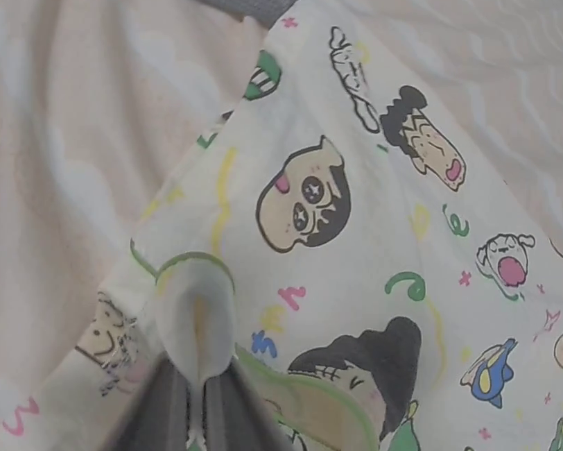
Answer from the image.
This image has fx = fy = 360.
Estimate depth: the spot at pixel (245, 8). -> 16.0 centimeters
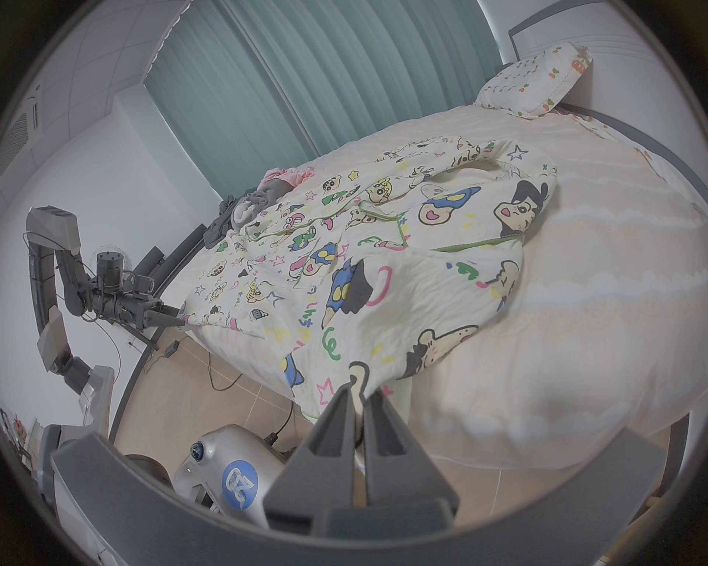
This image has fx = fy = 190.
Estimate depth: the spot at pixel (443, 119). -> 58.0 centimeters
